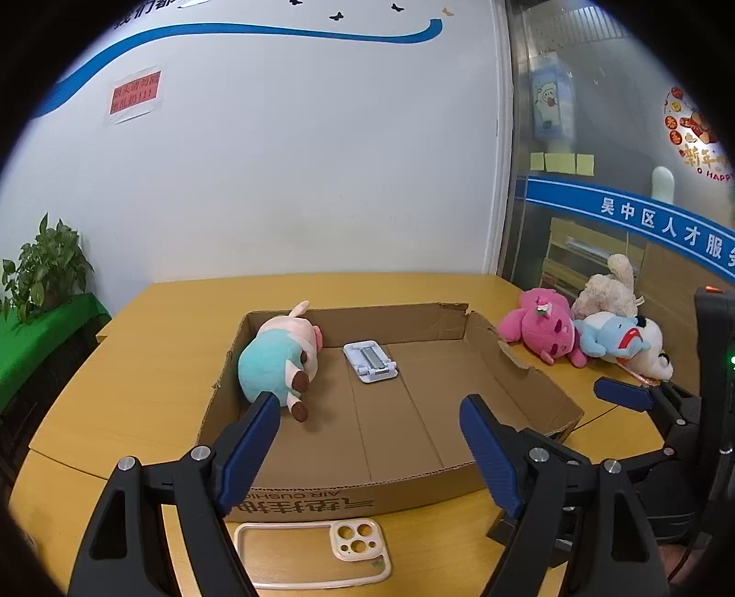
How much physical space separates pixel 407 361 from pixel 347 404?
0.152m

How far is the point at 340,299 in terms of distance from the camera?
29.84 inches

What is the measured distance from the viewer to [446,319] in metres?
0.560

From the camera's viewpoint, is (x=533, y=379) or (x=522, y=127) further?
(x=522, y=127)

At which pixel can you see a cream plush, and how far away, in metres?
(607, 290), 0.488 metres

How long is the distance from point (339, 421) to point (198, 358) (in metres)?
0.303

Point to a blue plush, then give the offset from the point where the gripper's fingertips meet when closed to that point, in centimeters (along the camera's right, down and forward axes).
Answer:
(611,338), offset (51.7, 1.0, 30.6)

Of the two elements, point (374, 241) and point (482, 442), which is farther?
point (374, 241)

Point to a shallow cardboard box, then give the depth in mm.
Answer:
(322, 503), 205 mm

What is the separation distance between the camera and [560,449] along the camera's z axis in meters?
0.114

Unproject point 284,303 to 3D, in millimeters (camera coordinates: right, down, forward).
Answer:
(-218, -35, 706)

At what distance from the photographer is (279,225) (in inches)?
33.41

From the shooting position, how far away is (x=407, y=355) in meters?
0.517

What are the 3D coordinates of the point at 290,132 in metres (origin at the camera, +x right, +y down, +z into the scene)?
(-0.245, -0.575, 0.717)

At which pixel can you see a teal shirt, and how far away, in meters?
[280, 358], 0.332 meters

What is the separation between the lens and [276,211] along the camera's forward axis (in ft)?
2.709

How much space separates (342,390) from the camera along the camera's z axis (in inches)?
16.47

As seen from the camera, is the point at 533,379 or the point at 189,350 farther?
the point at 189,350

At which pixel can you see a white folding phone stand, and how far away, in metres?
[370, 361], 0.462 metres

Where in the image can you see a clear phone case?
(313, 554)

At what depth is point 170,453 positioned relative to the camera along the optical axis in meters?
0.267

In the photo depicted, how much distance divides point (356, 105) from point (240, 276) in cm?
69.0

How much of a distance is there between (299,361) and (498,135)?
1074 mm
